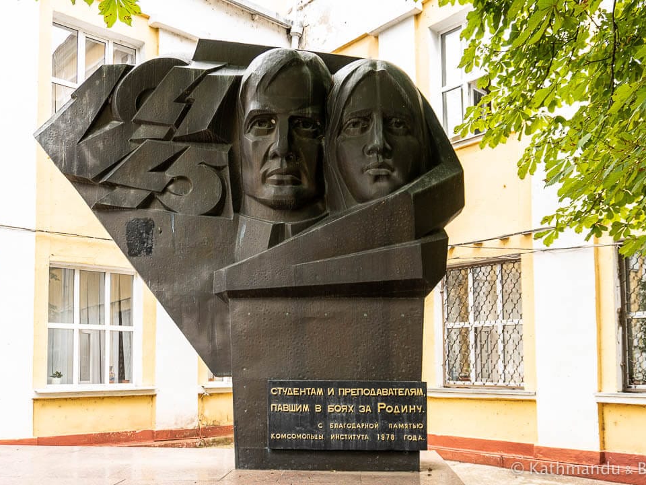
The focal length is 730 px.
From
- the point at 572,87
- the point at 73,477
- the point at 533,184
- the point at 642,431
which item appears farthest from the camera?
the point at 533,184

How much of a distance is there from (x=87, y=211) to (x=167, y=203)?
6273 millimetres

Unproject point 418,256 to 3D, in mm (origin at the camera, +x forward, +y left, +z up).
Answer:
(4064, -531, -77)

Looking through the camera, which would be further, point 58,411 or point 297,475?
point 58,411

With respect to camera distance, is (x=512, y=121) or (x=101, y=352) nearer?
(x=512, y=121)

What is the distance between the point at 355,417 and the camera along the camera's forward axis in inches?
158

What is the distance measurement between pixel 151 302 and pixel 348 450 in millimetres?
7447

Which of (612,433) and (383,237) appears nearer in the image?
(383,237)

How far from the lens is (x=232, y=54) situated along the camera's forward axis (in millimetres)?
4719

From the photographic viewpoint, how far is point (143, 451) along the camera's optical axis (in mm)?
4820

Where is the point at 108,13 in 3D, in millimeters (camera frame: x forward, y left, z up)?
(4306, 1262, 1341)

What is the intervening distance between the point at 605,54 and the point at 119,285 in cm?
793

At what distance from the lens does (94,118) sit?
4.63 metres

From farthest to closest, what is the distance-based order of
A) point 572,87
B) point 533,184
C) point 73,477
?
1. point 533,184
2. point 572,87
3. point 73,477

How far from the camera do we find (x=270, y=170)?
4254mm

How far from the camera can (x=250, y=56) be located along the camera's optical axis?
474cm

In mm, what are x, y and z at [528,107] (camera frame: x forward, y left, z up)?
(5531, -1562, 1025)

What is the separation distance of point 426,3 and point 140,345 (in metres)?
6.65

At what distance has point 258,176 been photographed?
14.2 ft

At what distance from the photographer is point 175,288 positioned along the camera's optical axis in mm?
4477

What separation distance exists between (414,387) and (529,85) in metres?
2.77

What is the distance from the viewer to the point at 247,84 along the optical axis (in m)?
4.33

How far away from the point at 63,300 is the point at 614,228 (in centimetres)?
780
